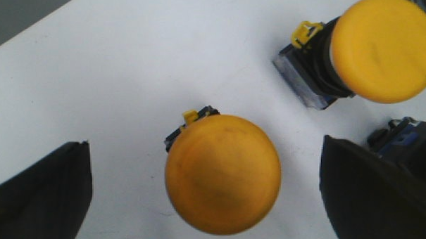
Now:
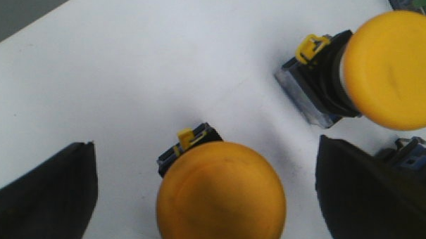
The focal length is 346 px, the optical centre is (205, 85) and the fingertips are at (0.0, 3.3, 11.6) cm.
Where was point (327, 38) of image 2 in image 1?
[320, 24]
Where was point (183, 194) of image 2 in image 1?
[189, 160]
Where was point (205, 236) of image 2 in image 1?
[209, 197]
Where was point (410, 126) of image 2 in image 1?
[394, 98]
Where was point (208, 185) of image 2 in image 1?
[211, 152]
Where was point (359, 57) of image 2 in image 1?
[345, 37]
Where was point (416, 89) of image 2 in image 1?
[399, 65]
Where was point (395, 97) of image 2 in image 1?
[379, 72]
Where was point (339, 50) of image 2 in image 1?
[329, 33]
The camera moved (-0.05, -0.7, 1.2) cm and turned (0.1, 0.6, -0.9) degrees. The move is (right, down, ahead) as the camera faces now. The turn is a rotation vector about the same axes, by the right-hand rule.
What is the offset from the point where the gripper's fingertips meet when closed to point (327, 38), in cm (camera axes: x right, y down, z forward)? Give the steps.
Same point in image 1: (320, 24)
Lens distortion: small
With the camera's turn undone = (320, 24) rotated by (-0.1, -0.6, 0.9) degrees = (317, 27)
Disparity in y = 27 − 38 = -11 px
Pixels from centre = 27 − 85 = -58 px
Depth = (focal length × move down − pixels from centre × move ahead) ÷ disparity = (346 × (-0.7) − (-58) × 1.2) ÷ (-11) = (-242.2 − (-69.6)) ÷ (-11) = -172.6 ÷ (-11) = 15.7 cm
Right of the camera = (x − centre x) × depth ÷ focal length = (327 − 205) × 15.7 ÷ 346 = 5.5 cm
Down from the camera = (y − centre y) × depth ÷ focal length = (38 − 85) × 15.7 ÷ 346 = -2.1 cm
From the fingertips = (right, down, depth) − fingertips = (5.5, -2.1, 15.7) − (0.0, 3.3, 11.6) = (5.5, -5.4, 4.1) cm
Would the fingertips close on that exact spot? no
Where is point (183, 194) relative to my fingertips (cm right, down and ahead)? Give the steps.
Same point in image 1: (189, 160)
Lens distortion: small
With the camera's turn undone = (189, 160) rotated by (-0.1, -0.6, 0.9) degrees = (184, 160)
Disparity in y = 160 − 194 = -34 px
Pixels from centre = 160 − 85 = 75 px
Depth = (focal length × move down − pixels from centre × move ahead) ÷ disparity = (346 × (-0.7) − 75 × 1.2) ÷ (-34) = (-242.2 − 90) ÷ (-34) = -332.2 ÷ (-34) = 9.8 cm
Right of the camera = (x − centre x) × depth ÷ focal length = (183 − 205) × 9.8 ÷ 346 = -0.6 cm
Down from the camera = (y − centre y) × depth ÷ focal length = (194 − 85) × 9.8 ÷ 346 = 3.1 cm
From the fingertips = (right, down, depth) − fingertips = (-0.6, 3.1, 9.8) − (0.0, 3.3, 11.6) = (-0.6, -0.2, -1.8) cm
Would the fingertips close on that exact spot? yes
